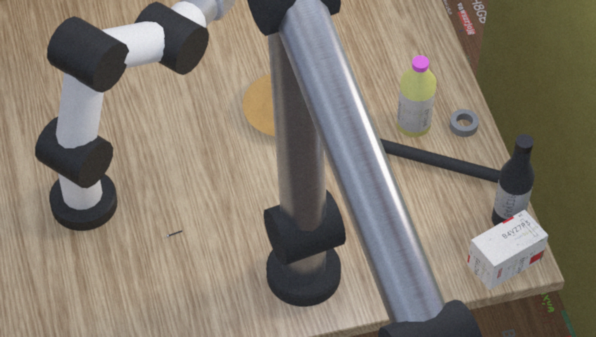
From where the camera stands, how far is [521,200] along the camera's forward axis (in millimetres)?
2515

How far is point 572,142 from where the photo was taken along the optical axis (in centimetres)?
299.0

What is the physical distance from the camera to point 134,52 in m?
2.389

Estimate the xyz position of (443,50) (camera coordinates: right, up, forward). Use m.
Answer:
(0.290, 0.236, 2.856)

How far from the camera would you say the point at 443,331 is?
1826 mm

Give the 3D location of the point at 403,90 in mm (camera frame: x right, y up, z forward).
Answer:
(193, 143, 2639)

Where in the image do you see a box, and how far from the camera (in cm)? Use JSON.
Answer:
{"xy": [507, 249], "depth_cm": 247.8}

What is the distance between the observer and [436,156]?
2.663 m

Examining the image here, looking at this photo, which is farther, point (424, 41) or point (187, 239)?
point (424, 41)

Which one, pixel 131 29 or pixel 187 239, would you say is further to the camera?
pixel 187 239

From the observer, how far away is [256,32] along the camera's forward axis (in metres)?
2.881

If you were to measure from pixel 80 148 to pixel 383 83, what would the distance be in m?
0.660

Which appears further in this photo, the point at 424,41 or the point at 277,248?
the point at 424,41

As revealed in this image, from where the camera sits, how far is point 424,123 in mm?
2697

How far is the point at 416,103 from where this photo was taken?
2643 mm

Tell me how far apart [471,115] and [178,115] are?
0.558 meters

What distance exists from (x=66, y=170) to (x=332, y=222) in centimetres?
47.0

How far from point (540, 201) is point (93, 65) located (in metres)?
1.322
